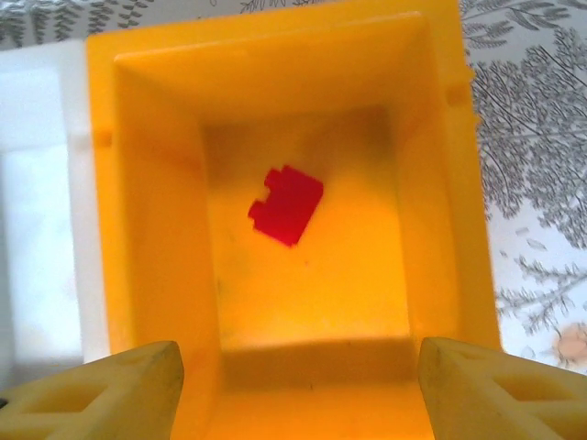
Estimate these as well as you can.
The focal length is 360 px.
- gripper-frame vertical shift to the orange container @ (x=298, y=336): Down by 6 cm.
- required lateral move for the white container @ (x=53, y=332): Left.
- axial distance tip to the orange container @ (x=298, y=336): 7 cm.
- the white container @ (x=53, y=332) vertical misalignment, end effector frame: Down by 7 cm.
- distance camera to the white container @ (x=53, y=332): 20 cm.
